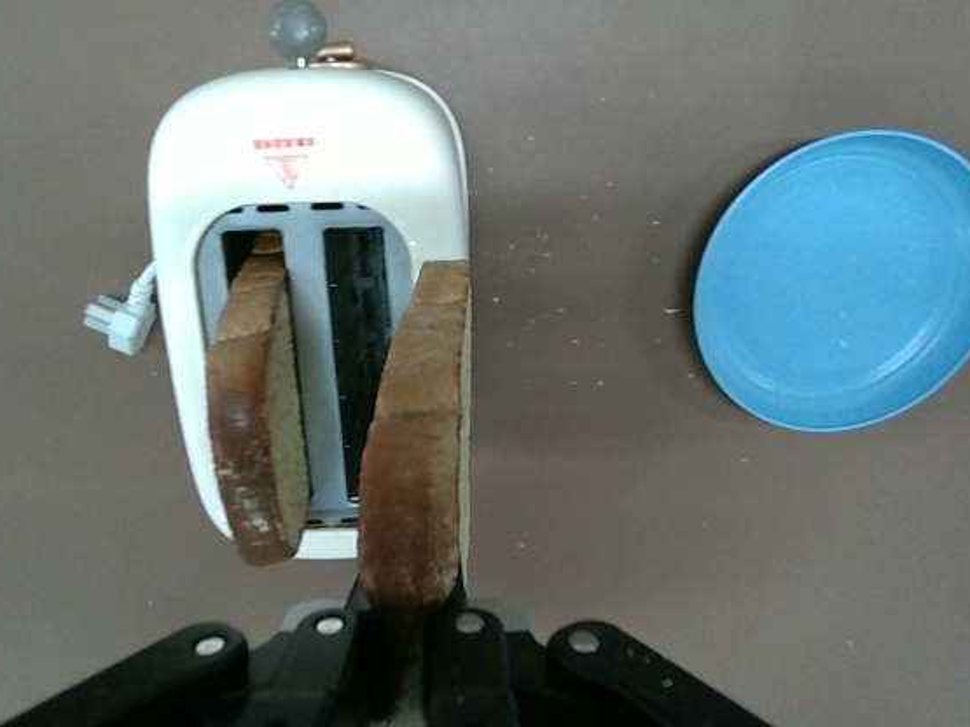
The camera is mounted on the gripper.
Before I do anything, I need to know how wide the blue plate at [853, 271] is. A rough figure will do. 0.20 metres
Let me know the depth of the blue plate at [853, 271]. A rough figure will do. 0.44 metres
